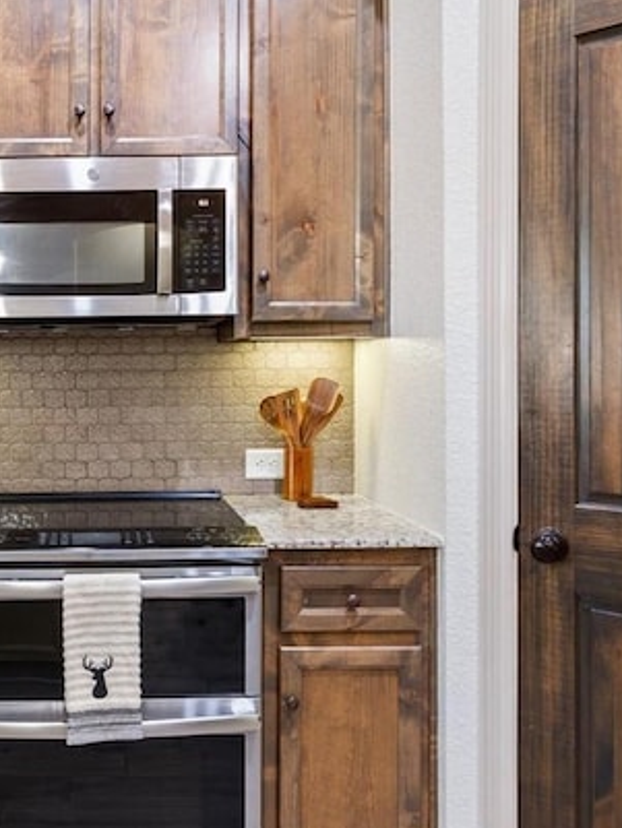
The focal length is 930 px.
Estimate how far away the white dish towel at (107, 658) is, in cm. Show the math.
Opposite edges: (101, 572), (103, 743)
Physical span across the line of sight ≈ 36.3 cm
Apparent span = sqrt((103 - 101)^2 + (743 - 572)^2) = 171 px
Distance from the camera = focal length * physical span / apparent span = 930 * 36.3 / 171 = 197.4 cm
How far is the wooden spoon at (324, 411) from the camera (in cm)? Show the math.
Opposite edges: (325, 377), (310, 445)
Physical span across the line of sight ≈ 19.1 cm
Apparent span = sqrt((325 - 310)^2 + (445 - 377)^2) = 70 px
Distance from the camera = focal length * physical span / apparent span = 930 * 19.1 / 70 = 253.8 cm
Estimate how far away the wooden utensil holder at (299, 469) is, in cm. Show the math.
Opposite edges: (300, 444), (297, 504)
Physical span across the line of sight ≈ 16.6 cm
Apparent span = sqrt((300 - 297)^2 + (504 - 444)^2) = 60 px
Distance from the camera = focal length * physical span / apparent span = 930 * 16.6 / 60 = 257.3 cm
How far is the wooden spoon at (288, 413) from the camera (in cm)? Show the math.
Opposite edges: (290, 389), (293, 445)
Physical span across the line of sight ≈ 15.5 cm
Apparent span = sqrt((293 - 290)^2 + (445 - 389)^2) = 56 px
Distance from the camera = focal length * physical span / apparent span = 930 * 15.5 / 56 = 257.4 cm
